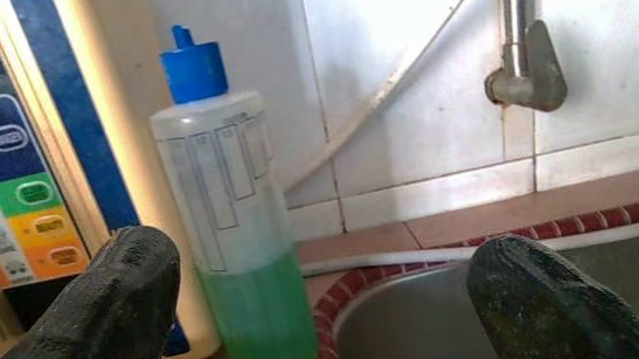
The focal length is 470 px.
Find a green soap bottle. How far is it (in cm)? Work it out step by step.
Pixel: (241, 241)
Edge pixels: (181, 216), (280, 193)
Span in the image = √((280 - 181)² + (216 - 193)²) = 102 px
Actual span ≈ 5.6 cm
Distance = focal length · actual span / span in the image = 470 · 5.6 / 102 = 25.8 cm
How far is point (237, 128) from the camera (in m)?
0.24
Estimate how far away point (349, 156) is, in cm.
44.3
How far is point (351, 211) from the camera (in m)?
0.46
